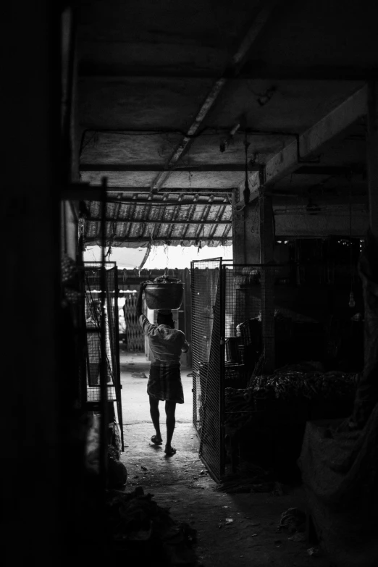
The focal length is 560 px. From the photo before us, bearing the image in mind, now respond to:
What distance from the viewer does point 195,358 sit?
8969 millimetres

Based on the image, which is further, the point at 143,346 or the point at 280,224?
the point at 143,346

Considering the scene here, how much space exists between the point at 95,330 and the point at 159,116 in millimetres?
3242

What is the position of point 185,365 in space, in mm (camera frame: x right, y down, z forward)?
(-95, 2384, 16234)

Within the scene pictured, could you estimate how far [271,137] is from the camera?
7527 millimetres

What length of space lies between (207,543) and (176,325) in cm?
1137

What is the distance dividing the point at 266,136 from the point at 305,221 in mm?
4105

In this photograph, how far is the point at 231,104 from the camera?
619cm

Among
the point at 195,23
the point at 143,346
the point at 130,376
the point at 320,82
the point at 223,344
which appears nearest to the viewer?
the point at 195,23

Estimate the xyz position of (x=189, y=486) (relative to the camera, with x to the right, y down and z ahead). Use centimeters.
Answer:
(0, 245, 672)

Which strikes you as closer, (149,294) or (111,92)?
(111,92)

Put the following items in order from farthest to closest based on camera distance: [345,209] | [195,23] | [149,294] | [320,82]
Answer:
[345,209], [149,294], [320,82], [195,23]

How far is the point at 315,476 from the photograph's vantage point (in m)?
4.61

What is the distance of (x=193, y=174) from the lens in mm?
9523

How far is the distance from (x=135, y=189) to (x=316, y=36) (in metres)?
6.03

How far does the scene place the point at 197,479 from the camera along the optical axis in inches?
276

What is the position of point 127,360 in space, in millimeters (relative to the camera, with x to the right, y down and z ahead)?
(-1961, 2460, 17859)

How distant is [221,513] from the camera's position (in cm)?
586

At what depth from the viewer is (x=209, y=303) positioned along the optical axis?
27.4 feet

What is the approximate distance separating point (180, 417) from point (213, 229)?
4437 mm

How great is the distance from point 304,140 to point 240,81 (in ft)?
6.64

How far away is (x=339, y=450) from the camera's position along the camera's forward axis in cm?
433

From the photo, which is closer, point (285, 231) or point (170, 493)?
point (170, 493)
